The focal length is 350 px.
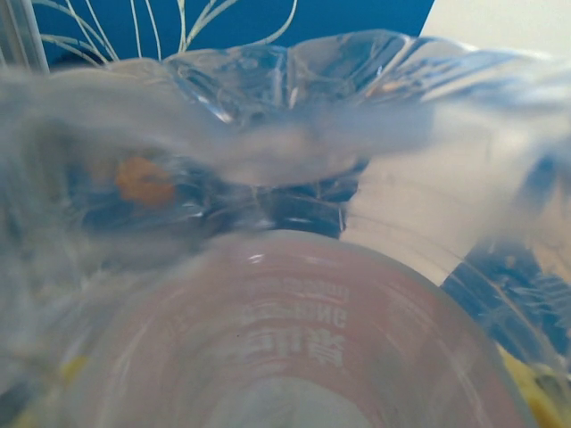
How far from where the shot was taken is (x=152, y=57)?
0.243 m

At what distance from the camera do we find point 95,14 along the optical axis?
229 mm

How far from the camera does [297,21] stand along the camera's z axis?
0.215 m

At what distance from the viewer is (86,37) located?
24.0cm

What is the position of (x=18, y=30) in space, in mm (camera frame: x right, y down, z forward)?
(-180, -123, 234)

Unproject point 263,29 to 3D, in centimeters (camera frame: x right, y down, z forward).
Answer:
(-1.4, -11.6, 22.1)

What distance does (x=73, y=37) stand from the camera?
0.793 ft

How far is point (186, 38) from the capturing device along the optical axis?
232 millimetres

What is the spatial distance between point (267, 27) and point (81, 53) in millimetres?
137

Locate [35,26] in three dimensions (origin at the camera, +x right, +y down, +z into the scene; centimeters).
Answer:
(-17.2, -12.8, 23.8)

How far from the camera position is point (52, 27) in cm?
23.9

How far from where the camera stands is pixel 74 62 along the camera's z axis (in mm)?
253

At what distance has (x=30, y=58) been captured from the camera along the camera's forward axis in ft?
0.809
